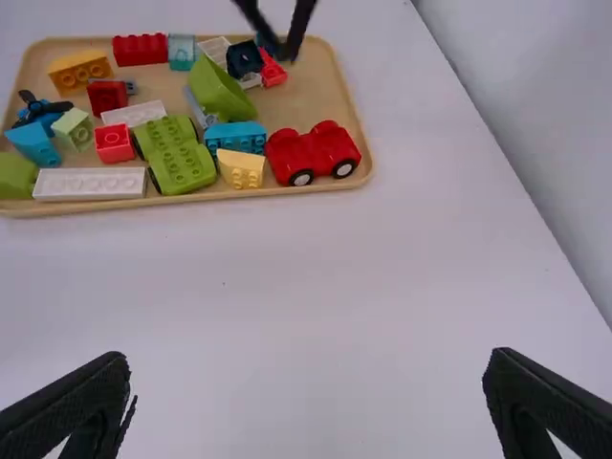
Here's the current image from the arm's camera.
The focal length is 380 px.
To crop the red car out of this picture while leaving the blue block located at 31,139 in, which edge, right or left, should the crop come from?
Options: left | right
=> right
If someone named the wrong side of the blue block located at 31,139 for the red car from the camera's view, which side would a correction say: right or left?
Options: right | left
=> right
